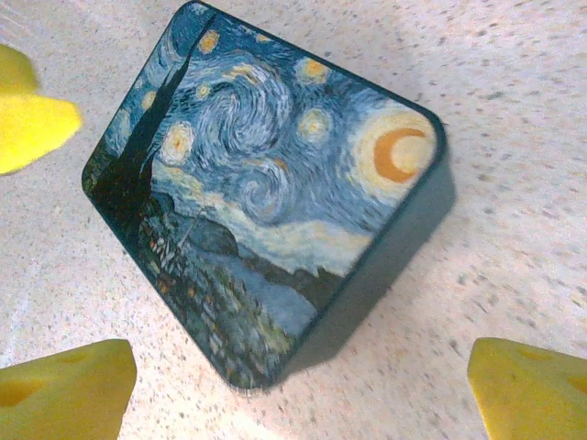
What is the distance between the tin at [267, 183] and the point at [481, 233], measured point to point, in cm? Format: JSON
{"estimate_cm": 10.9}
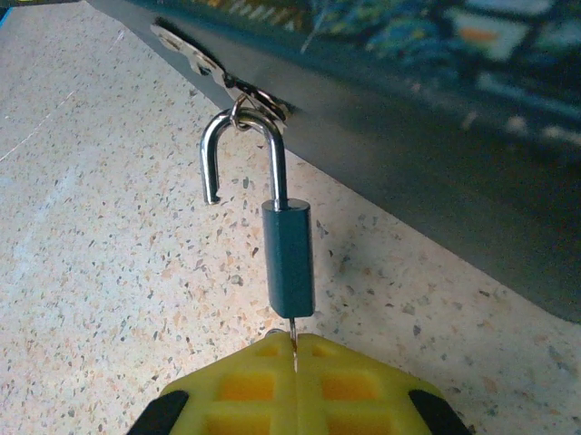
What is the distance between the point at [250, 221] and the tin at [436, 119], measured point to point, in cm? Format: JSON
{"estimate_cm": 9.8}
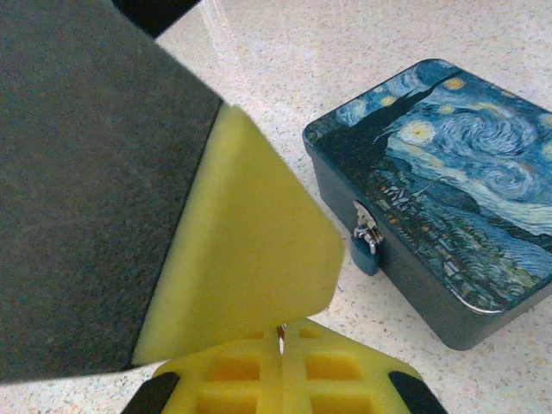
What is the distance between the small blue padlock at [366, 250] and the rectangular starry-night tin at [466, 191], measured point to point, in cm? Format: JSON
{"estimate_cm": 7.4}
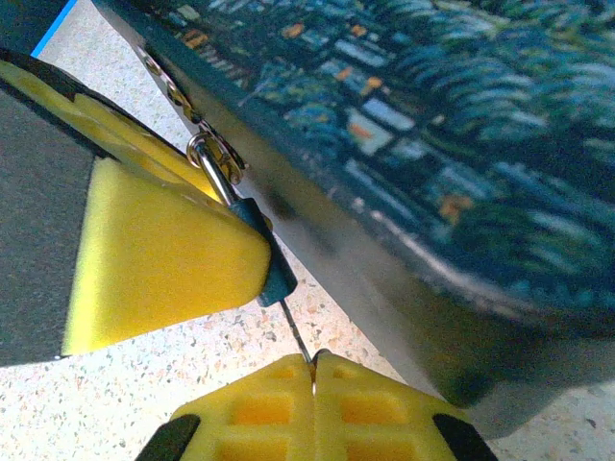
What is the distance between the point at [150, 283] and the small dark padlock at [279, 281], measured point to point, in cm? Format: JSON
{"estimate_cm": 2.8}
